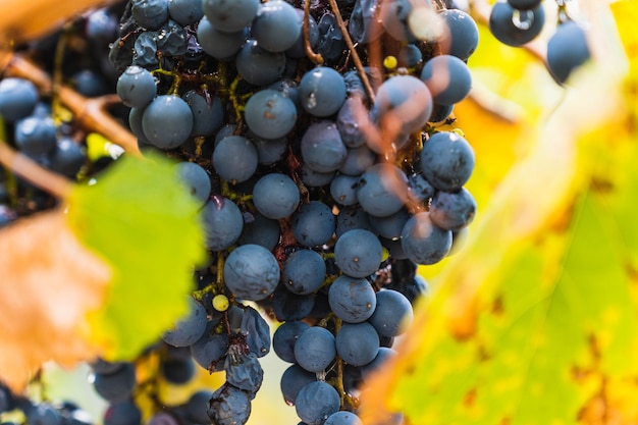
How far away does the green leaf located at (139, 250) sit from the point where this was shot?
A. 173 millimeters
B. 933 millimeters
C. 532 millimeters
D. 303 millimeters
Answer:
D
